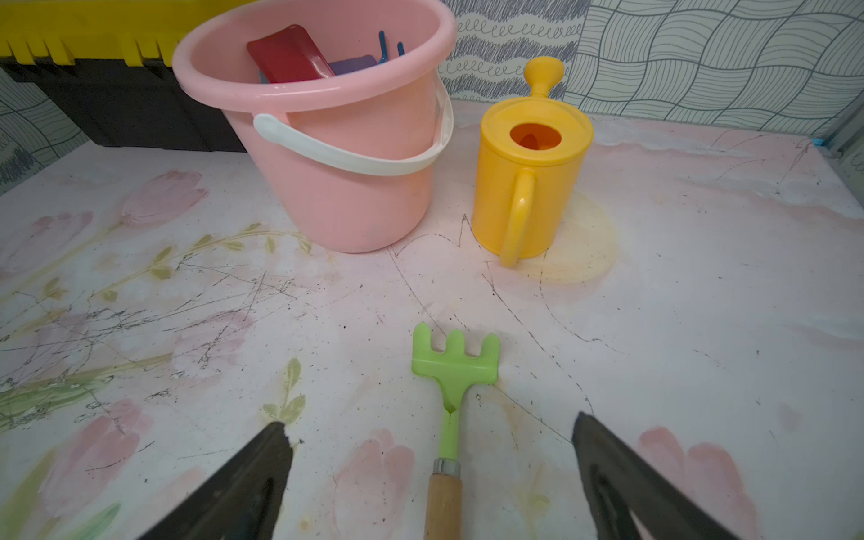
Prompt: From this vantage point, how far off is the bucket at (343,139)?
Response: Approximately 21.3 cm

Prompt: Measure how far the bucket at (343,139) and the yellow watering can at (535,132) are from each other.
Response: Approximately 16.7 cm

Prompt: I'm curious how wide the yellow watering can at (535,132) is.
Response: Approximately 8.8 cm

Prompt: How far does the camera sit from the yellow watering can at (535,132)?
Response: Approximately 26.8 cm

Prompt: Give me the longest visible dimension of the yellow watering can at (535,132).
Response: Approximately 20.2 cm

